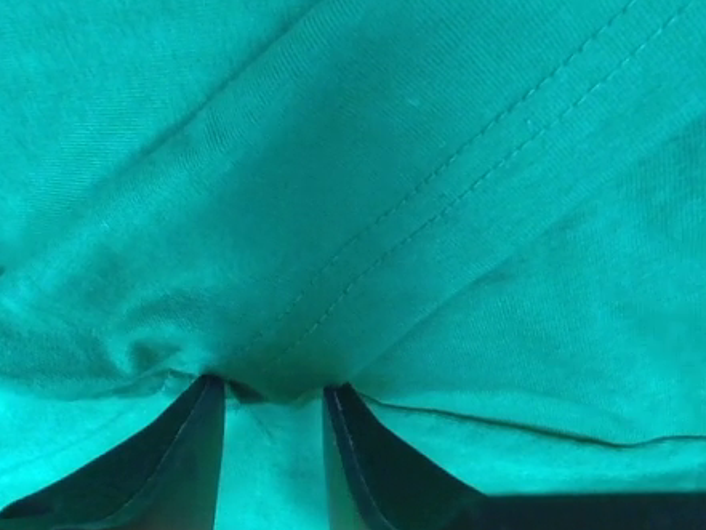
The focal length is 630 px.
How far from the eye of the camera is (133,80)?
0.11 metres

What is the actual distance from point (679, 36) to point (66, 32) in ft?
0.32

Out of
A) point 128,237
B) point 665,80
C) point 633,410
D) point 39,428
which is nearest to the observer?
point 665,80

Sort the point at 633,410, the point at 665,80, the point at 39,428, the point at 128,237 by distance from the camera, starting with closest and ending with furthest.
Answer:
1. the point at 665,80
2. the point at 128,237
3. the point at 633,410
4. the point at 39,428

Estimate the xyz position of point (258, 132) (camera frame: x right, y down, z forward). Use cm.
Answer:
(-1.7, -2.4, 11.2)

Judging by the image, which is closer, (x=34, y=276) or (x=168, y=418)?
(x=168, y=418)

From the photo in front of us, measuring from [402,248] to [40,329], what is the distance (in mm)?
87

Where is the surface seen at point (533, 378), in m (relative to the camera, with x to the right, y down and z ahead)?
(0.041, 0.026, 0.146)

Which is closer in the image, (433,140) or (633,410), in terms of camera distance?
(433,140)

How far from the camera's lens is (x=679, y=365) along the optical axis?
14.2cm

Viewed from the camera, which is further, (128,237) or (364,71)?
(128,237)

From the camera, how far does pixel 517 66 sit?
0.10 meters

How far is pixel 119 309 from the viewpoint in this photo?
140 mm

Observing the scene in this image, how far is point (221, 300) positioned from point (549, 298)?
2.74 inches

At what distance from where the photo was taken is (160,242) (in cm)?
12.8

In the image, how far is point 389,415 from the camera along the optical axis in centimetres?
16.0

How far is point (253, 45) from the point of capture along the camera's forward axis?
4.06 inches

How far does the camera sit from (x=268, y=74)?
0.11 m

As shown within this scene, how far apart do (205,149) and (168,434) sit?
0.169 ft

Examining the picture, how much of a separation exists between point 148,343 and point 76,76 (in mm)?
64

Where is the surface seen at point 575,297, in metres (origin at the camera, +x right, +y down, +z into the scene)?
(0.045, 0.007, 0.132)

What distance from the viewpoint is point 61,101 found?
111 mm
